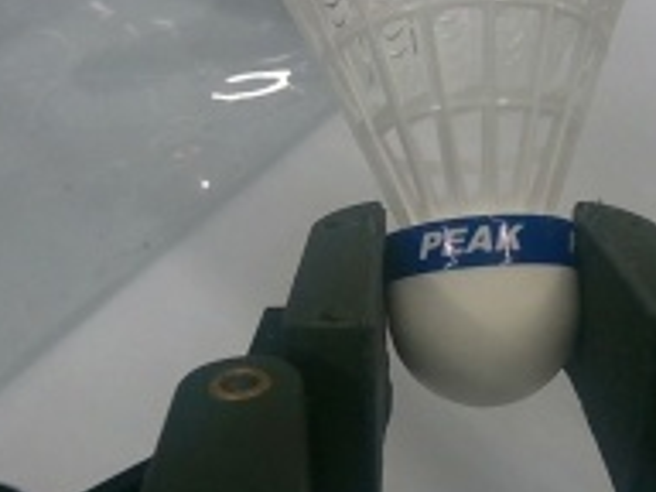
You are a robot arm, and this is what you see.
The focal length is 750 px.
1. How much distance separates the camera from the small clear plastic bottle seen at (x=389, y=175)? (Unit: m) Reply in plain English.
I can't tell, because I don't see any small clear plastic bottle.
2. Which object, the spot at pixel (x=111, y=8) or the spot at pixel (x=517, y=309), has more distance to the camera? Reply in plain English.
It would be the spot at pixel (x=111, y=8).
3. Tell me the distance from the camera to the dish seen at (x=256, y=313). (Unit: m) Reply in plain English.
I can't see the dish here.
